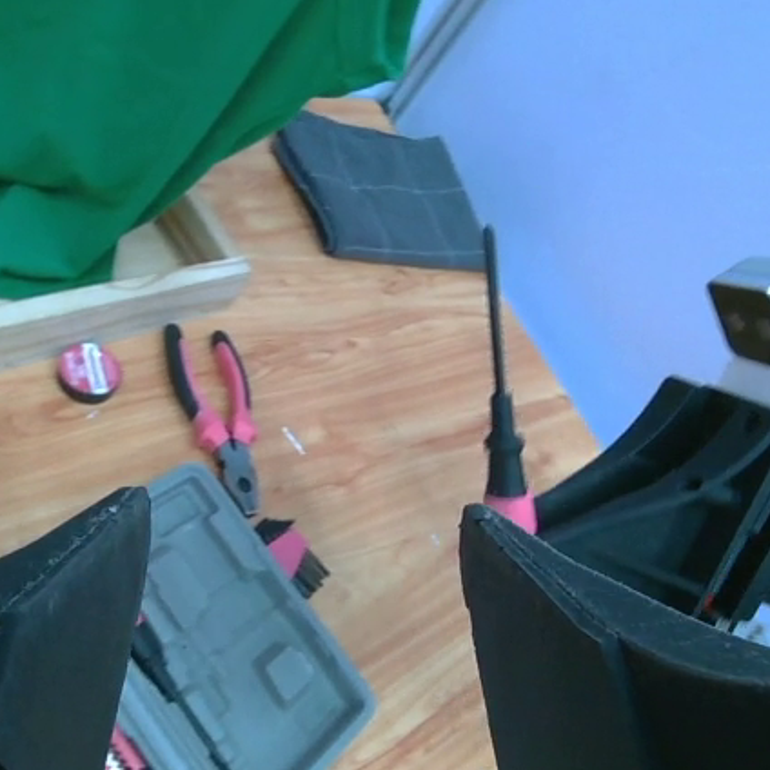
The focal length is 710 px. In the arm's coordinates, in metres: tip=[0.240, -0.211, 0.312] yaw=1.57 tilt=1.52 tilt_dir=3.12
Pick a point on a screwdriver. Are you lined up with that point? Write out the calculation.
Screwdriver: at (505, 494)
Going straight down, the gripper lands at: (28, 760)
Gap right in the image ≈ 0.126 m
Gap up in the image ≈ 0.077 m
Image right, in the arm's axes = (cos(yaw), sin(yaw)) = (cos(1.57), sin(1.57)) = (0.001, 1.000)
Image up, in the arm's axes = (-sin(yaw), cos(yaw)) = (-1.000, 0.001)
Move = gap right * image right + gap up * image up = 0.126 * (0.001, 1.000) + 0.077 * (-1.000, 0.001) = (-0.077, 0.126) m
Goal = tip + move = (0.240, -0.211) + (-0.077, 0.126) = (0.163, -0.085) m
Distance to move = sqrt((-0.077)^2 + 0.126^2) = 0.148 m
Lined up (within 0.02 m)? 0.148 >= 0.02, so no
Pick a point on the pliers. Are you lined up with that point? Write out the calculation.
Pliers: at (227, 440)
Going straight down, the gripper lands at: (28, 760)
Gap right in the image ≈ 0.080 m
Gap up in the image ≈ 0.217 m
Image right, in the arm's axes = (cos(yaw), sin(yaw)) = (cos(1.57), sin(1.57)) = (0.001, 1.000)
Image up, in the arm's axes = (-sin(yaw), cos(yaw)) = (-1.000, 0.001)
Move = gap right * image right + gap up * image up = 0.080 * (0.001, 1.000) + 0.217 * (-1.000, 0.001) = (-0.217, 0.080) m
Goal = tip + move = (0.240, -0.211) + (-0.217, 0.080) = (0.023, -0.131) m
Distance to move = sqrt((-0.217)^2 + 0.080^2) = 0.231 m
Lined up (within 0.02 m)? 0.231 >= 0.02, so no
